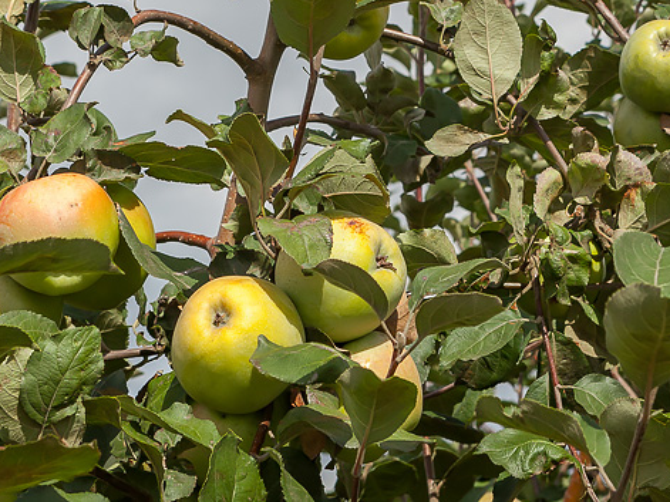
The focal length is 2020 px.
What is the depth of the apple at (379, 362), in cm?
108.4
